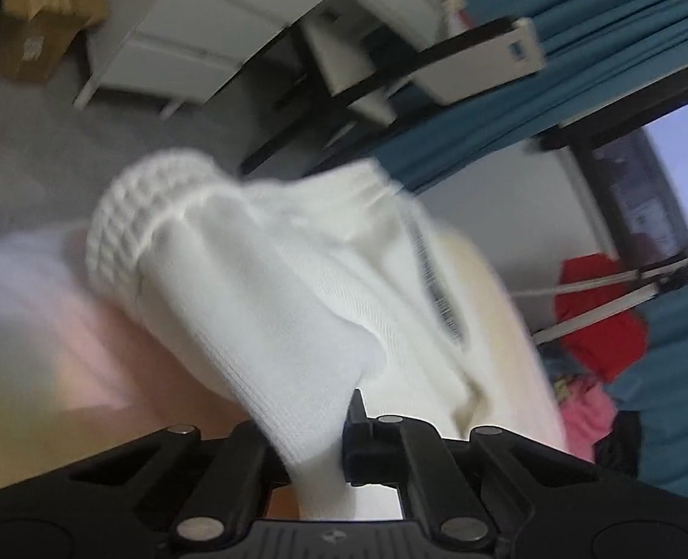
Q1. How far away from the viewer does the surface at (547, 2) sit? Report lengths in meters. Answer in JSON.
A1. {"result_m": 1.455}

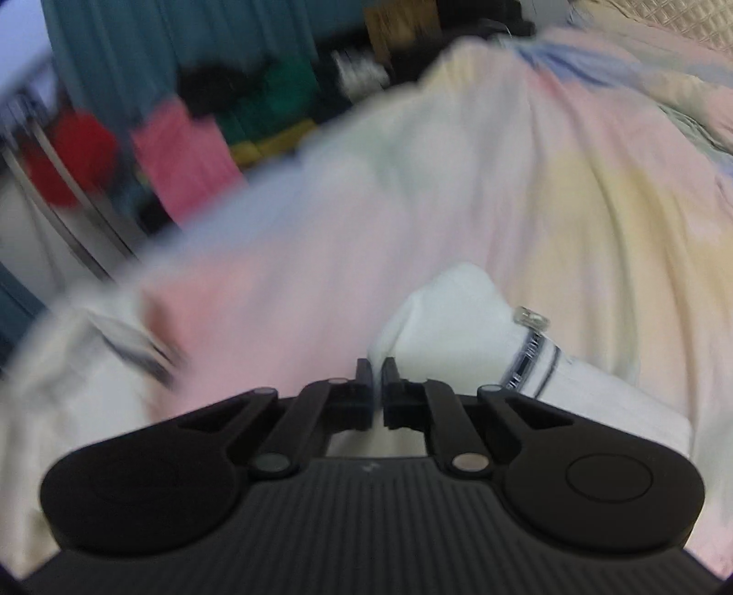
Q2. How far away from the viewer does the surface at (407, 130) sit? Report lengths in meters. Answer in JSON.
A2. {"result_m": 0.390}

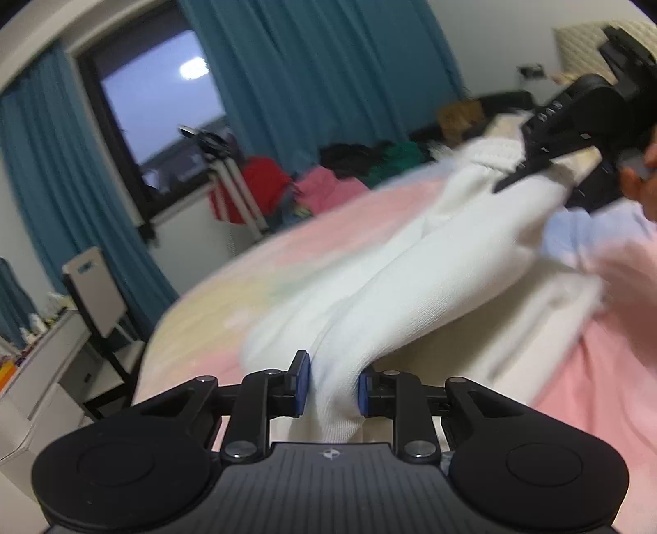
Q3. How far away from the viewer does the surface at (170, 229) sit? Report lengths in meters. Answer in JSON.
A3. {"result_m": 1.623}

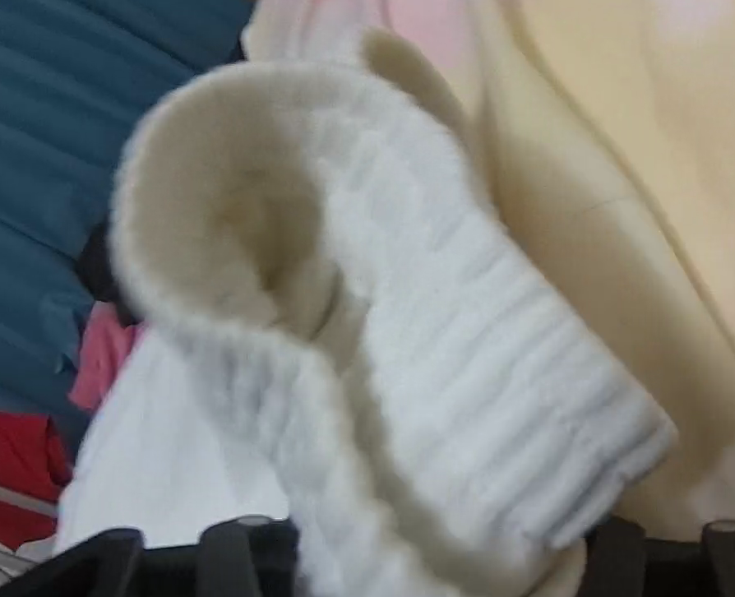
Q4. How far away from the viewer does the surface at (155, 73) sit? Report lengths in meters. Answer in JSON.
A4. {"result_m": 1.354}

